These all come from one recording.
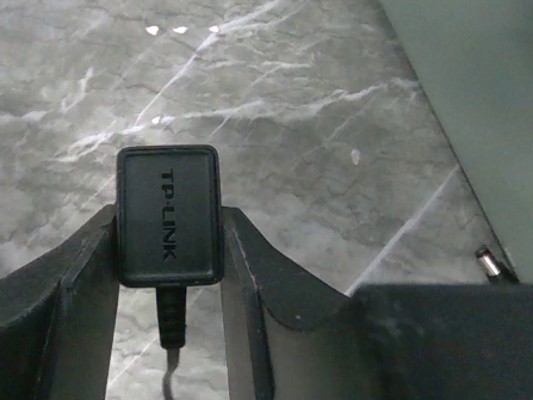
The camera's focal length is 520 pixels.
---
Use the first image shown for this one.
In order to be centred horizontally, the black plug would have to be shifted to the right.
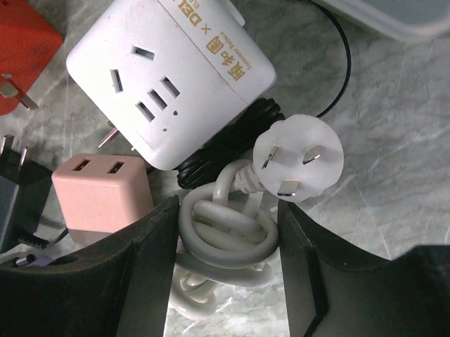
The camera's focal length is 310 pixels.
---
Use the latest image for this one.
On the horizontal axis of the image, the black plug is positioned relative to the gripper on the left.
